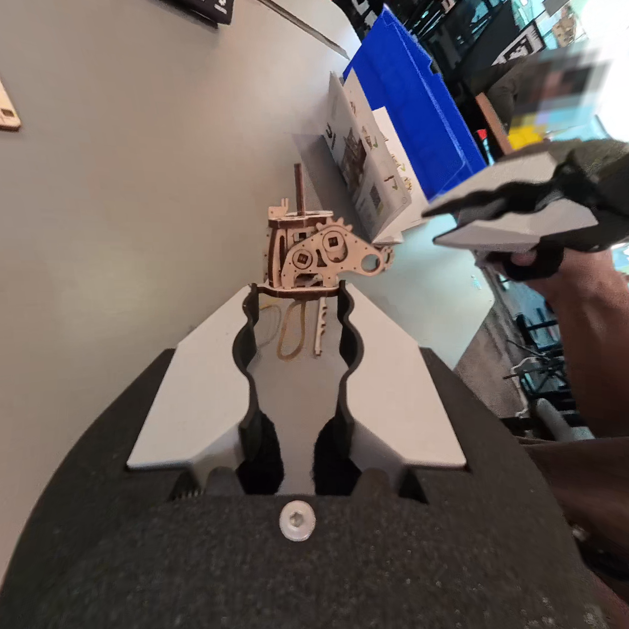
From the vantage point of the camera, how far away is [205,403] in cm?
7.4

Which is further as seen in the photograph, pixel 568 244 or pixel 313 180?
pixel 313 180

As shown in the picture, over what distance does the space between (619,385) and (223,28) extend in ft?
1.90

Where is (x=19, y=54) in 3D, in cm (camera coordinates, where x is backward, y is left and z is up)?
(-16.4, 17.4, 15.2)

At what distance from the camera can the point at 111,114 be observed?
0.19 metres

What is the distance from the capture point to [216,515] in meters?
0.05

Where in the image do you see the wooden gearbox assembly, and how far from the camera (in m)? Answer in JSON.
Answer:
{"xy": [315, 255], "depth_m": 0.128}

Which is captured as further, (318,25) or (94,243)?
(318,25)

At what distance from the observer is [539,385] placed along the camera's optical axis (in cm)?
291.0

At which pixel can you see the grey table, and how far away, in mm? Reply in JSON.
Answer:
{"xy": [123, 195], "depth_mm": 178}

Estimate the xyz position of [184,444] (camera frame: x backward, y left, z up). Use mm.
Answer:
(-64, 30, -29)

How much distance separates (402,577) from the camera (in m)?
0.04

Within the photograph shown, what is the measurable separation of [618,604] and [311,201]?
402 millimetres

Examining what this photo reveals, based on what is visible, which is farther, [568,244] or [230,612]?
[568,244]

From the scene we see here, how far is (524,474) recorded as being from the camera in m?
0.06

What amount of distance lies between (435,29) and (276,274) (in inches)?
144.30

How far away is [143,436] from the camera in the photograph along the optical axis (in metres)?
0.07

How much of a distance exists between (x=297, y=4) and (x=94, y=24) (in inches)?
17.91

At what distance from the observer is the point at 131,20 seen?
234 mm
